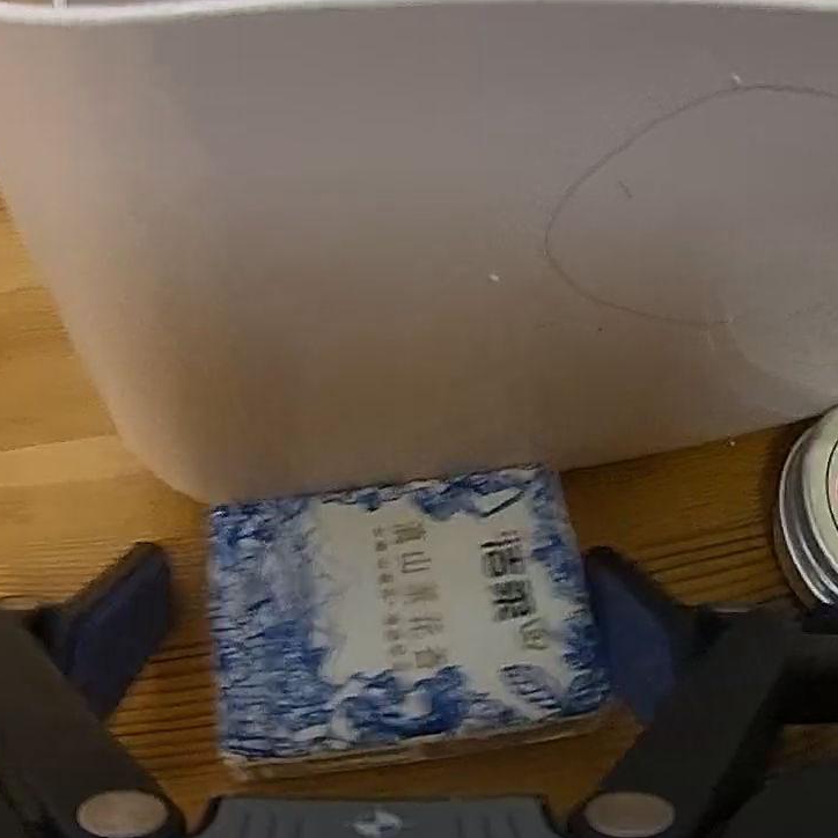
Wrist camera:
Does the blue-and-white patterned soap box surpass 1 in in width? True or false?
True.

